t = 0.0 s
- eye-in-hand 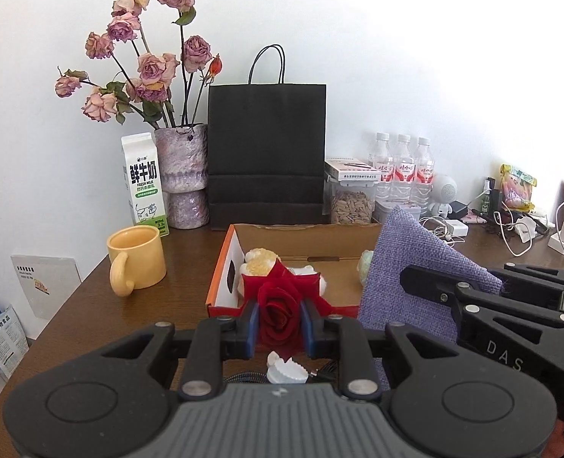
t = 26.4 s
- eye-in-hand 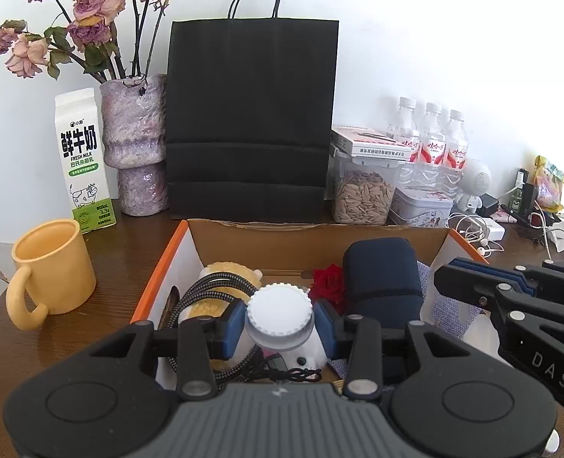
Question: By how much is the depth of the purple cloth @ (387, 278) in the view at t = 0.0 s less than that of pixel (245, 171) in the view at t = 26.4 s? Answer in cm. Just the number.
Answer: 24

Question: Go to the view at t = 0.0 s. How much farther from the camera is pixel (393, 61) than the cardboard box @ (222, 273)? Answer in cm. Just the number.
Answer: 26

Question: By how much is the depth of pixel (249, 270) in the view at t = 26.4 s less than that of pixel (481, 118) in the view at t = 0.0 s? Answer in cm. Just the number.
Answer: 40

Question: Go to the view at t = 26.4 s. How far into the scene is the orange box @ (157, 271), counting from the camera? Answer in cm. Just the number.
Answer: 21

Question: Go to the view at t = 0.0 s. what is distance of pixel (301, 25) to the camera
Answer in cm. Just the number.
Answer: 57

